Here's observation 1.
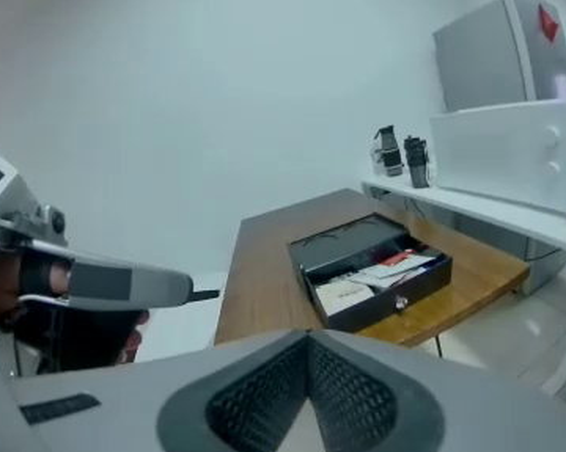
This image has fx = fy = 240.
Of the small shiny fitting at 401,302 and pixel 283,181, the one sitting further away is pixel 283,181.
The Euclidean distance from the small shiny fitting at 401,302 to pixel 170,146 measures 1.176 m.
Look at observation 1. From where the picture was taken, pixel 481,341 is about 0.846 m away.
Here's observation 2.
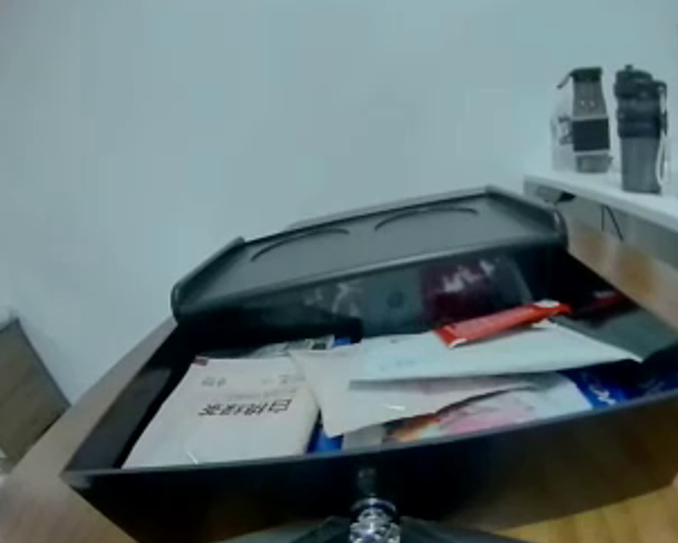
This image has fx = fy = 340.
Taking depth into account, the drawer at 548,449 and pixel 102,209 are 1.424 m apart.
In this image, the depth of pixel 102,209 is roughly 1.140 m.
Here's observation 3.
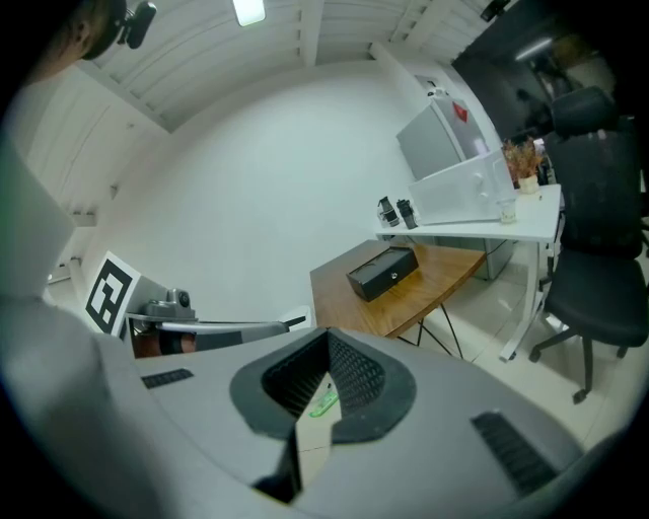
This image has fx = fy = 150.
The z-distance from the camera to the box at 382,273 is 0.498 m.
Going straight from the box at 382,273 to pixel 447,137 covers 1.122 m.
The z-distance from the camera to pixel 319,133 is 1.155 m.
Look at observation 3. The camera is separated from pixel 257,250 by 1.222 m.
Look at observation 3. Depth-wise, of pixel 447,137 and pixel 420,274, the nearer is pixel 420,274.
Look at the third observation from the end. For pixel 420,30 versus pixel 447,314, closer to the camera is pixel 447,314.
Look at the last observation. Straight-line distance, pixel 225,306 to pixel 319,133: 1.782 m.
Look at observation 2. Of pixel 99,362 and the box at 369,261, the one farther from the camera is pixel 99,362.
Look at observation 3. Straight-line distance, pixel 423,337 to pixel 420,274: 0.811 m.
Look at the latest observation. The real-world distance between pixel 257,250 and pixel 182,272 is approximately 0.817 m.
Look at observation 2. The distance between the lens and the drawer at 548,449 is 0.091 m.
